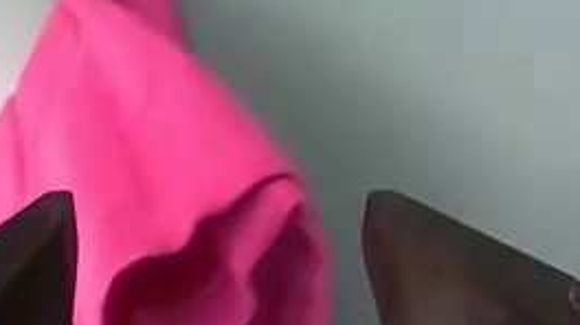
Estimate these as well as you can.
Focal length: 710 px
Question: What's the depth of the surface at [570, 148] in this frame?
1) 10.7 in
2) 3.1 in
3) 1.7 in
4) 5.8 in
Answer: 4) 5.8 in

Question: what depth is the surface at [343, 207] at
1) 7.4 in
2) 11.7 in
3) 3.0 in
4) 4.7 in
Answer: 1) 7.4 in

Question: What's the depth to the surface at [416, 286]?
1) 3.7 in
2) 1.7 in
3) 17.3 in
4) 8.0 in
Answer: 1) 3.7 in

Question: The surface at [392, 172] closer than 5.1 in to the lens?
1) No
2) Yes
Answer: 1) No

